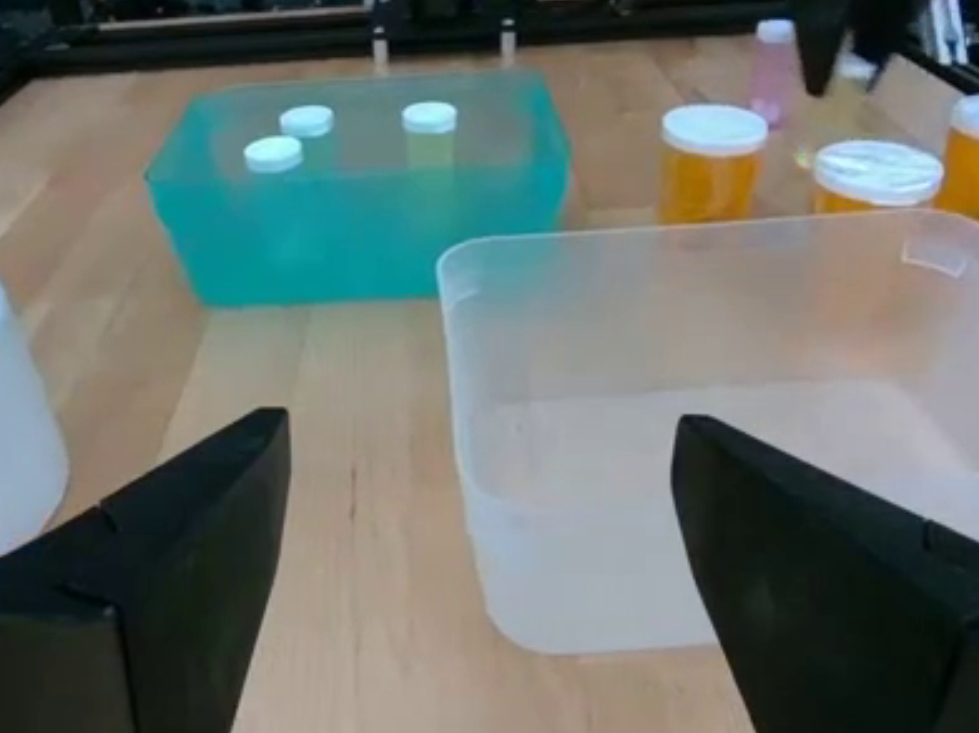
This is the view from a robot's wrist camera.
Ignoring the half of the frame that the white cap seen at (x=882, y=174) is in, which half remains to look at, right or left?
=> left
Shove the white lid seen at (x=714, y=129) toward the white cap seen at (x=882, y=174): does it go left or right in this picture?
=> right
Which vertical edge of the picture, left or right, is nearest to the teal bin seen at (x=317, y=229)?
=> left
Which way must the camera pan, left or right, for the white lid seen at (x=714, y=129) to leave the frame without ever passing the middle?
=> left
